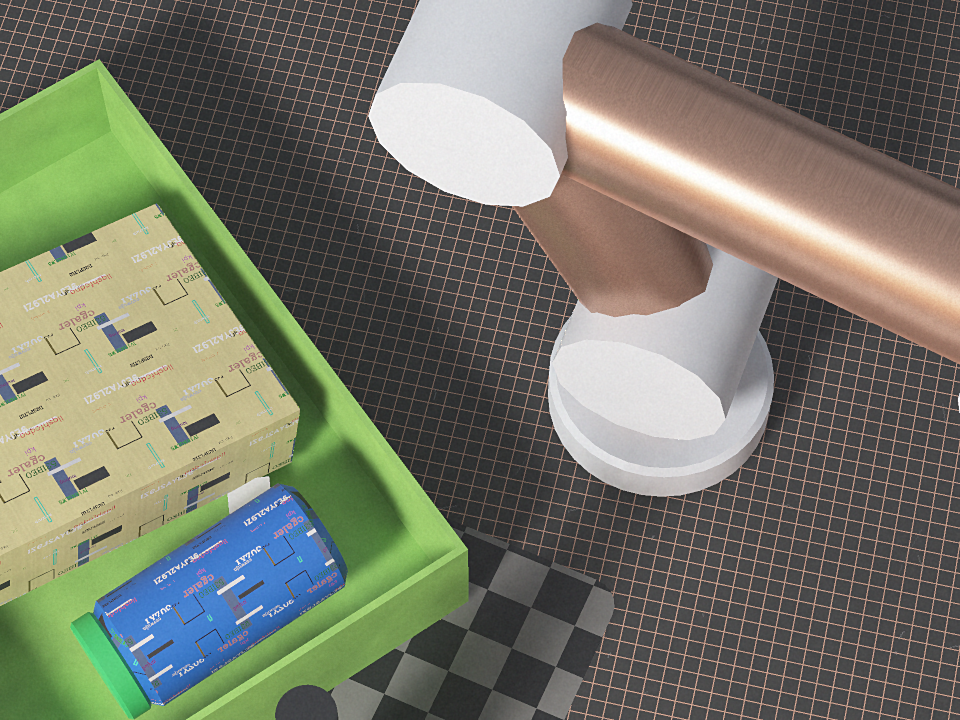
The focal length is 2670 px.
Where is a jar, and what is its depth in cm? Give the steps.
Pixel: (211, 600)
Endpoints: (98, 673), (323, 526)
Size in pixels = sqrt((323 - 98)^2 + (673 - 526)^2) = 269 px
Actual size: about 14.8 cm
Depth = focal length * actual size / size in pixels = 2670 * 14.8 / 269 = 146.9 cm
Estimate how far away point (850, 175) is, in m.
1.305
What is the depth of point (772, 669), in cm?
153.8
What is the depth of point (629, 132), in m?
1.313
